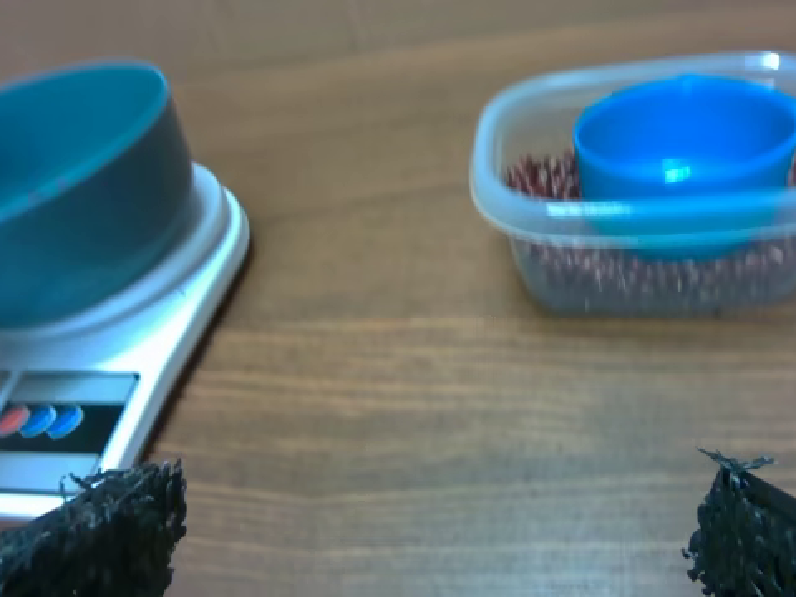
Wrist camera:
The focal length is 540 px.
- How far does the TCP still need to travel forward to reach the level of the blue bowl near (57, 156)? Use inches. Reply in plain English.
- For the fingertips to be even with the blue bowl near (57, 156), the arm must advance 10.1 in.
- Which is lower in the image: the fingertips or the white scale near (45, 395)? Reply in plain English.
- The fingertips are lower in the image.
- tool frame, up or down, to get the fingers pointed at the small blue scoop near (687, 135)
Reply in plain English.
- In the gripper's own frame, the vertical direction toward the small blue scoop near (687, 135) is up.
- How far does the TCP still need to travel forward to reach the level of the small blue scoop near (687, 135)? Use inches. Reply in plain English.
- For the fingertips to be even with the small blue scoop near (687, 135), the arm must advance 7.7 in.
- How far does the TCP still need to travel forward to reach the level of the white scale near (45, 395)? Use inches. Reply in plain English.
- For the fingertips to be even with the white scale near (45, 395), the arm must advance 5.1 in.
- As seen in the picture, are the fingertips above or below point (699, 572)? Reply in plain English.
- In the picture, the fingertips are above point (699, 572).
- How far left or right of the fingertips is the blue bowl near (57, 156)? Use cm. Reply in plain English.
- The left/right gap between the gripper fingers and the blue bowl near (57, 156) measures 23.9 cm to the left.
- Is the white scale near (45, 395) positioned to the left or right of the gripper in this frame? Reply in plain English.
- Horizontally, the white scale near (45, 395) is offset from the gripper to the left.
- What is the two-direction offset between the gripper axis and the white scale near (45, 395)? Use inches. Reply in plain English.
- To center the white scale near (45, 395) on the tool axis, the gripper moves 7.3 in to the left and 2.8 in down.
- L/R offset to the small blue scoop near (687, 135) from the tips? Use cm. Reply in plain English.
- The off-center distance of the small blue scoop near (687, 135) from the gripper centerline is 11.4 cm to the right.
